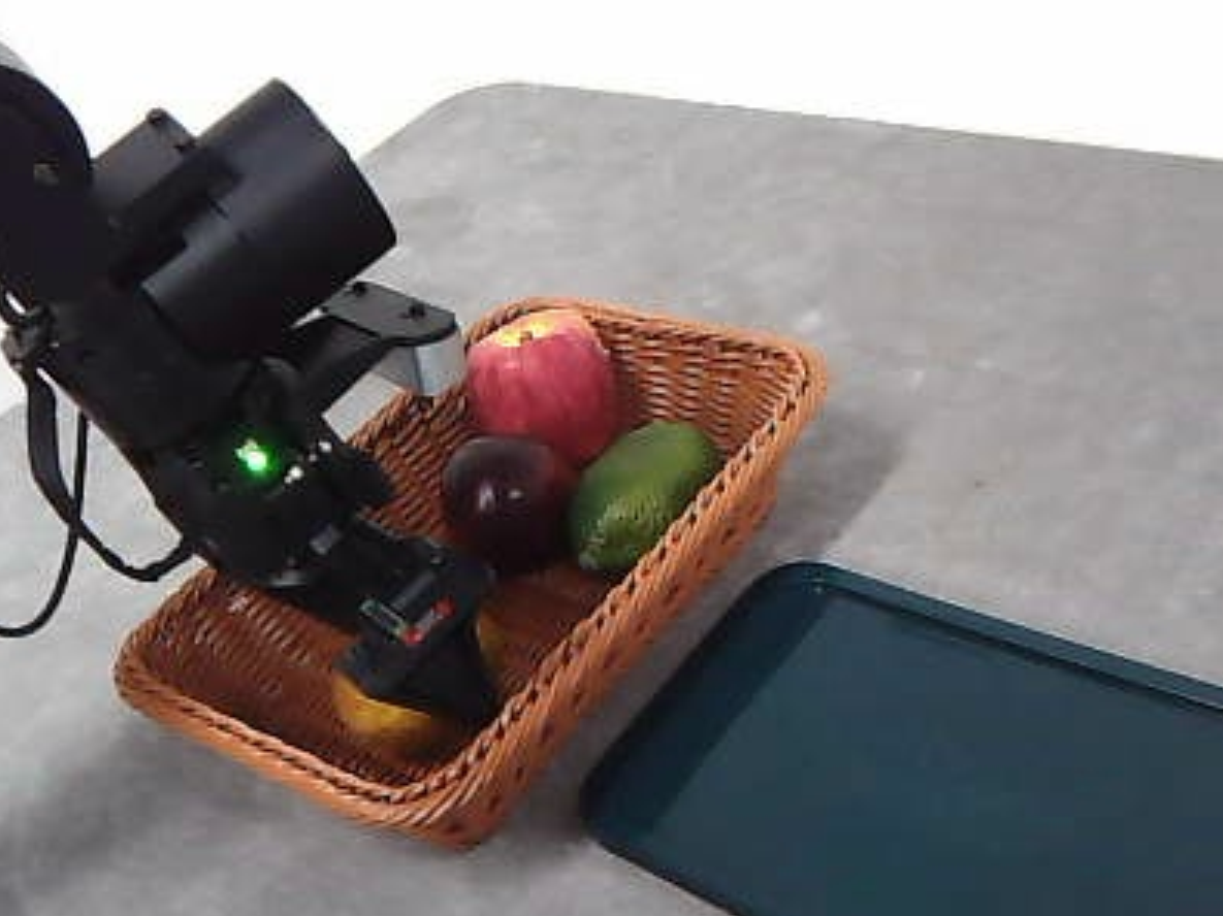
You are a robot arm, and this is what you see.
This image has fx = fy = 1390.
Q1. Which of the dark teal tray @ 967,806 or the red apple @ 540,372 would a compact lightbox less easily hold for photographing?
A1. the dark teal tray

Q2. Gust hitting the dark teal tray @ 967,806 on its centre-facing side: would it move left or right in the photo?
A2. right

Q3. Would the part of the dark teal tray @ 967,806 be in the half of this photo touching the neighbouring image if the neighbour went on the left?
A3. no

